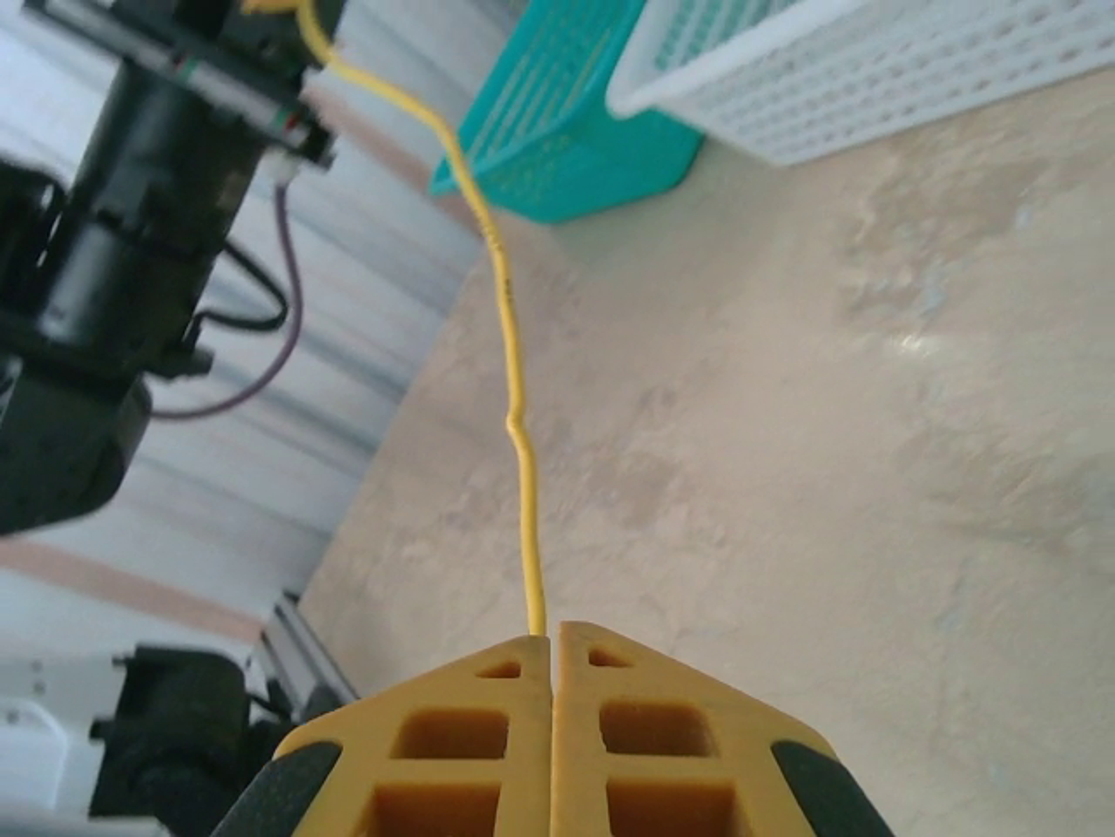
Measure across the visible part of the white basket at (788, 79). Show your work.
Real size ≈ 19.9 cm
Opposite edges: (612, 81), (1056, 81)
Apparent size = 1056 - 612 = 444 px
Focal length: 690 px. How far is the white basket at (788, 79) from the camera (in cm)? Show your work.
Depth = focal length * real size / apparent size = 690 * 19.9 / 444 = 30.9 cm
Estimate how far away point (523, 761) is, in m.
0.061
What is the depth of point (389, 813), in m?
0.061
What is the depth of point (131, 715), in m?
0.355
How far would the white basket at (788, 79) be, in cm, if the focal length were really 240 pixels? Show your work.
Depth = focal length * real size / apparent size = 240 * 19.9 / 444 = 10.8 cm
